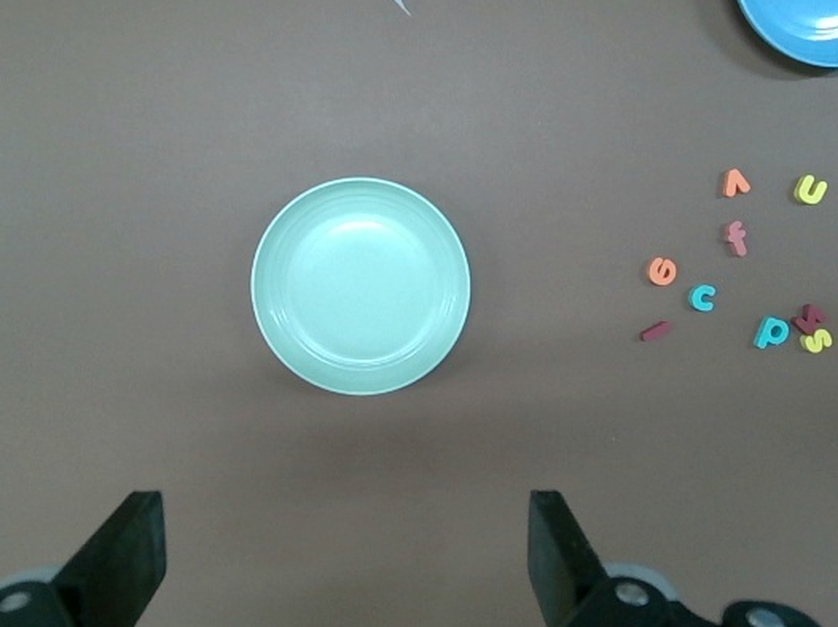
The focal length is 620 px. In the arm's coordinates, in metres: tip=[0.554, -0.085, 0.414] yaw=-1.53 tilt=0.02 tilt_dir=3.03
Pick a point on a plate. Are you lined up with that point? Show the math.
Plate: pixel (359, 271)
Where the gripper would land: (378, 289)
Gap right in the image ~ -0.017 m
Gap up in the image ~ 0.018 m
Image right, in the arm's axes = (cos(yaw), sin(yaw)) = (cos(-1.53), sin(-1.53)) = (0.041, -0.999)
Image up, in the arm's axes = (-sin(yaw), cos(yaw)) = (0.999, 0.041)
Move = gap right * image right + gap up * image up = -0.017 * (0.041, -0.999) + 0.018 * (0.999, 0.041) = (0.017, 0.018) m
Goal = tip + move = (0.554, -0.085) + (0.017, 0.018) = (0.571, -0.067) m
Length of the move = sqrt(0.017**2 + 0.018**2) = 0.025 m
Lined up (within 0.02 m)? 0.025 >= 0.02, so no
